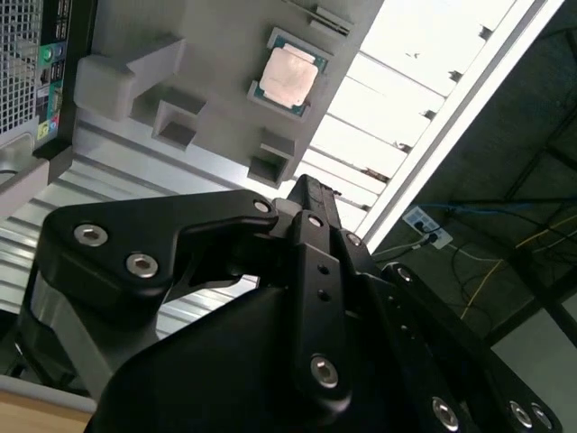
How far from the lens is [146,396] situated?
0.053 m

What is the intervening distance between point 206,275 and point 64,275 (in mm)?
42

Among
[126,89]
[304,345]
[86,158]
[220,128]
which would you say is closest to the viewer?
[304,345]

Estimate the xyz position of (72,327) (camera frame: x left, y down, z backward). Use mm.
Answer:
(42, 22, -69)

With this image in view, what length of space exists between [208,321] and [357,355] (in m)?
0.034

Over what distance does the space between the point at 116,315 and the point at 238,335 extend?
2.4 centimetres

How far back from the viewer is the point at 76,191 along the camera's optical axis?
1.315 ft

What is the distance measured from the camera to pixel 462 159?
1.229m

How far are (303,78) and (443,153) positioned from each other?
0.547 ft

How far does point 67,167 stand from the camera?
1.183 feet

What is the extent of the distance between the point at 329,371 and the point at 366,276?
1.60 inches

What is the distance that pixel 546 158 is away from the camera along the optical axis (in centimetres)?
121.5

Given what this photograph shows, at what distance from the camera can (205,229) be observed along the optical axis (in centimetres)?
9.2

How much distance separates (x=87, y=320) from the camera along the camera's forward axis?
68 millimetres

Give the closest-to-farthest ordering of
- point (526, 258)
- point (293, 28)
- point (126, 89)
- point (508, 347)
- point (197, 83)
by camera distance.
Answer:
point (126, 89) → point (293, 28) → point (197, 83) → point (526, 258) → point (508, 347)

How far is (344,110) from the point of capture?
13.64 inches

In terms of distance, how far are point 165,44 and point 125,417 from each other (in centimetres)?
29.2

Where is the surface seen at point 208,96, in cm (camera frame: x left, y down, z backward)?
(7.4, -11.2, -33.6)

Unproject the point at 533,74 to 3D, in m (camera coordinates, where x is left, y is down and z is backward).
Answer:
(-0.755, -0.430, -1.082)

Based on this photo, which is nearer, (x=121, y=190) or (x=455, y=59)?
(x=455, y=59)

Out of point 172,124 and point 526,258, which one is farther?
point 526,258

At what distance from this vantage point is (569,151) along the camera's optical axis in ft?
3.955

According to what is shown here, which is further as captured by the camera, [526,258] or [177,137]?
[526,258]
